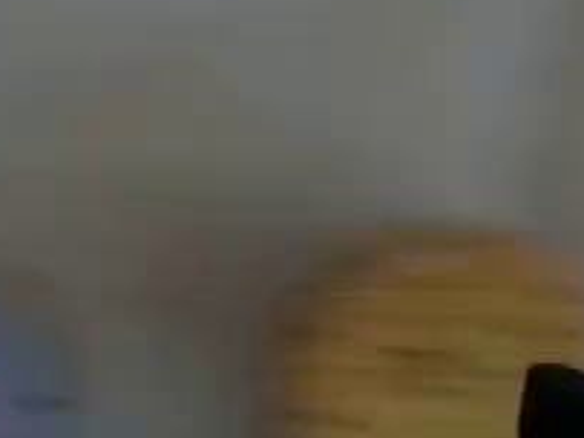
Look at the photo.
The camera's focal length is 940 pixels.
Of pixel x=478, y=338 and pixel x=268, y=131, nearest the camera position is pixel x=478, y=338.
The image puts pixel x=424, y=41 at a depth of 19.4 cm.
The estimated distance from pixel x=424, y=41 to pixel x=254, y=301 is 6.2 cm.
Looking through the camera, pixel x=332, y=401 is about 15.8 cm away.
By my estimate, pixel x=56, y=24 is 18.1 cm from the camera.
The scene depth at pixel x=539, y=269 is 16.3 cm.
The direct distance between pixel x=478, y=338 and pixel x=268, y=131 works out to 5.9 cm.
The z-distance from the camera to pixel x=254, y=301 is 19.4 cm.
